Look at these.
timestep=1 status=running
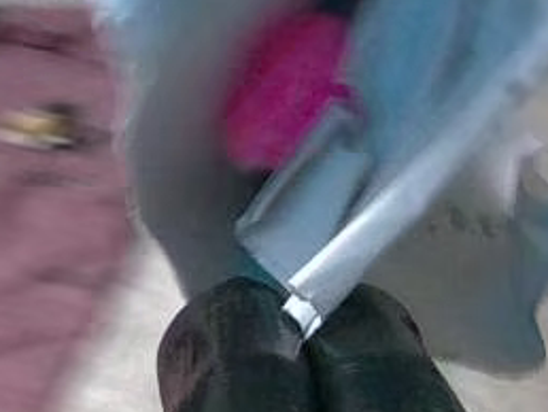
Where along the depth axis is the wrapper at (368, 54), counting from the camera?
~3.9 inches

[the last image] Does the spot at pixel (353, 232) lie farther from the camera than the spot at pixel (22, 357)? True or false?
False

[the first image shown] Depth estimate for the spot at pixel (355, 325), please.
~3.5 inches

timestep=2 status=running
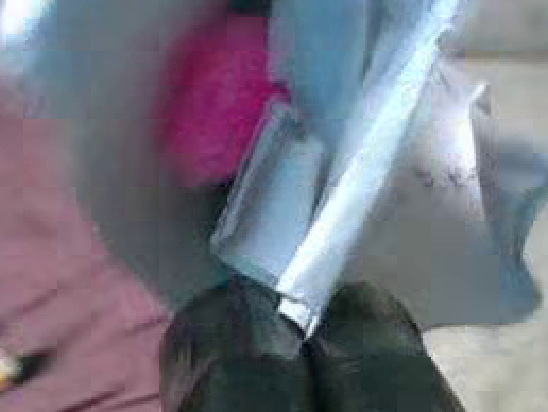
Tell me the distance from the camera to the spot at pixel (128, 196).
~3.9 inches

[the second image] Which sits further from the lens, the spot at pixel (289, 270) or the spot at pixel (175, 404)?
The spot at pixel (289, 270)

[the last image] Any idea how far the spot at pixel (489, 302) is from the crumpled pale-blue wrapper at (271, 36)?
~2.2 inches

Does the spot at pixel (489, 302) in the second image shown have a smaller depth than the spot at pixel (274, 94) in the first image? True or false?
False

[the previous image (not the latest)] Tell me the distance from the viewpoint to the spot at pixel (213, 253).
~4.3 inches

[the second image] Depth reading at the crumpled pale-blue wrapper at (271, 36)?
~3.9 inches

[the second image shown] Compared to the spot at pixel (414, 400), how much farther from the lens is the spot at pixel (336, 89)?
~1.1 inches

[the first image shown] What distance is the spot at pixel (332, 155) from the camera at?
~3.9 inches

